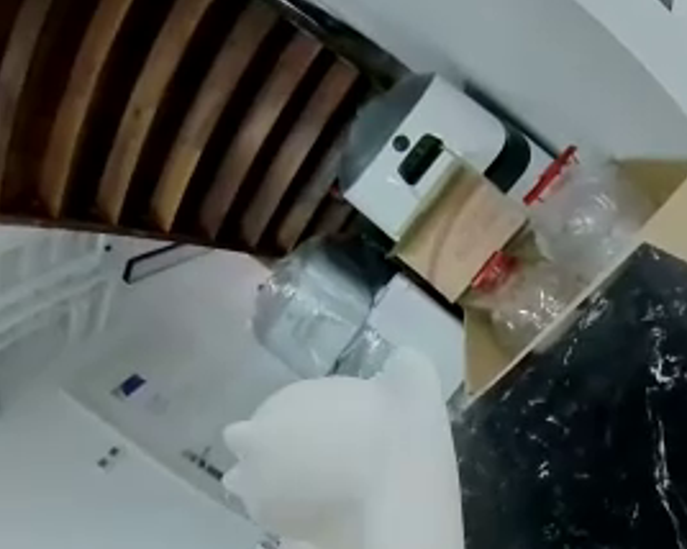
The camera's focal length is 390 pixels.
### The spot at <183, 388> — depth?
Around 288.7 centimetres.

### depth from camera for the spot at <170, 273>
374.2 centimetres or so.

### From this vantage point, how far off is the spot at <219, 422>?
It's 281.0 centimetres away.

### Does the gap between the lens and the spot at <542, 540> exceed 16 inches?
No.

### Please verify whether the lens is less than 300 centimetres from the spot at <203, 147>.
Yes.

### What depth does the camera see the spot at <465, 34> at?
Somewhere near 95.8 centimetres.

